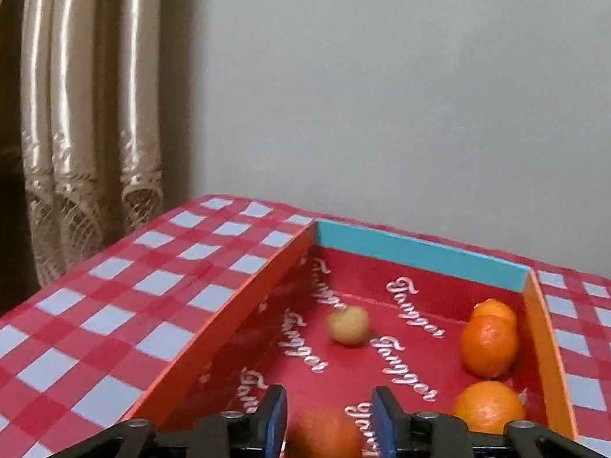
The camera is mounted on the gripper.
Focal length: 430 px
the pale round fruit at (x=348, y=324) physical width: 0.027 metres
